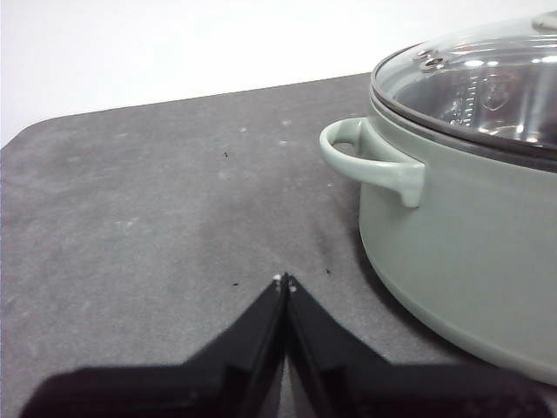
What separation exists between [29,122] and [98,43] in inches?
7.87

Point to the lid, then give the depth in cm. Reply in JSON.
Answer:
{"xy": [479, 83], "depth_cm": 30.8}

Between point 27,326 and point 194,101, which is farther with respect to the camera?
point 194,101

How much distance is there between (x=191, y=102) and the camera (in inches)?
28.33

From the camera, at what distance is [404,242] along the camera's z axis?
0.739ft

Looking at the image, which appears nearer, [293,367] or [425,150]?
[293,367]

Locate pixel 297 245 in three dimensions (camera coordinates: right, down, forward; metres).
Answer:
(0.010, 0.031, 0.345)

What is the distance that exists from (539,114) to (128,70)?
0.645 meters

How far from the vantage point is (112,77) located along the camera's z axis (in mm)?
706

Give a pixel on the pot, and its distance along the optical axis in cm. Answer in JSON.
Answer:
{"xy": [470, 235], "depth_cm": 18.6}

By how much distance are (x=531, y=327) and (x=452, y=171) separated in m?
0.082

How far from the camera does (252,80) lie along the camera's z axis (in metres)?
0.751

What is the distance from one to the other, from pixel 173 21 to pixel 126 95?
6.23 inches

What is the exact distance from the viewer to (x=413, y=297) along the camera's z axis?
23.5cm

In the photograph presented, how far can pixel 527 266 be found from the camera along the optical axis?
0.173 meters

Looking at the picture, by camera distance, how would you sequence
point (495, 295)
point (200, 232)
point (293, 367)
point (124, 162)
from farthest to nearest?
point (124, 162) > point (200, 232) > point (495, 295) > point (293, 367)

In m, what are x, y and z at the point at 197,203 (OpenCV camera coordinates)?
(-0.093, -0.007, 0.421)

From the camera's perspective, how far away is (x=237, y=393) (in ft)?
0.204

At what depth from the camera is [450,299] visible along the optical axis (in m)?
0.211
